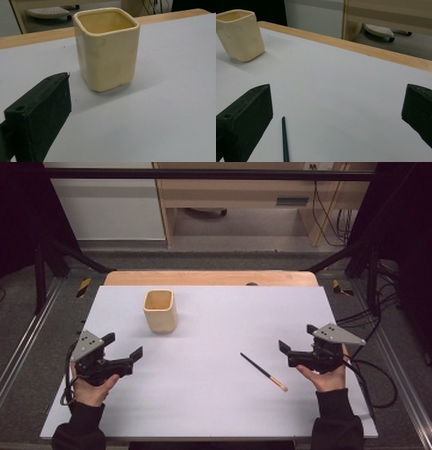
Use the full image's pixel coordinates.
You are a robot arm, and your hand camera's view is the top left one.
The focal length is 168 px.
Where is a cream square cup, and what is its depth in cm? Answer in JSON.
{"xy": [107, 48], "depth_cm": 22.0}
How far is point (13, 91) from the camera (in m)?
0.27
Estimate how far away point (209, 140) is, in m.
0.23
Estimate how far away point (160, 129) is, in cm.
23.3
